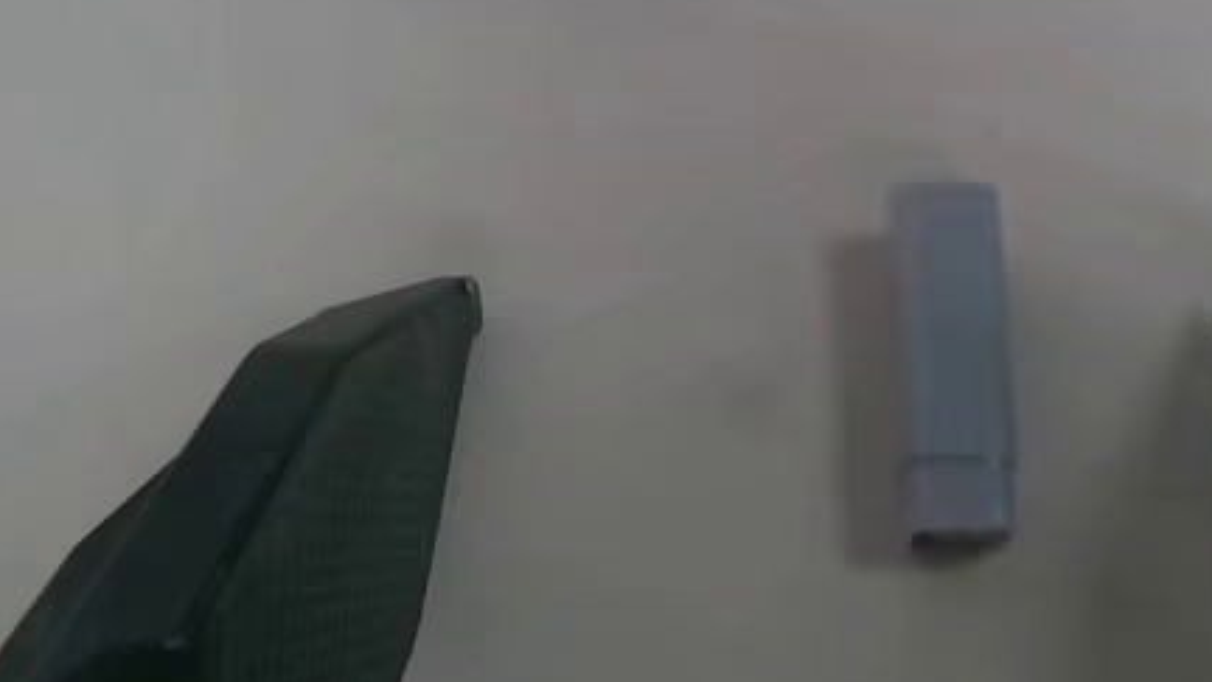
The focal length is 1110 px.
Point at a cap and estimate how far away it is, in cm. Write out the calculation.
Position in the image: (946, 369)
Edges: (945, 184), (964, 551)
Span in pixels = √((964 - 945)² + (551 - 184)²) = 367 px
Physical span ≈ 3.4 cm
Distance from the camera = focal length × physical span / span in pixels = 1110 × 3.4 / 367 = 10.3 cm
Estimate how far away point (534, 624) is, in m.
0.09
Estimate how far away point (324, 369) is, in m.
0.07
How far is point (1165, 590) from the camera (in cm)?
9.3
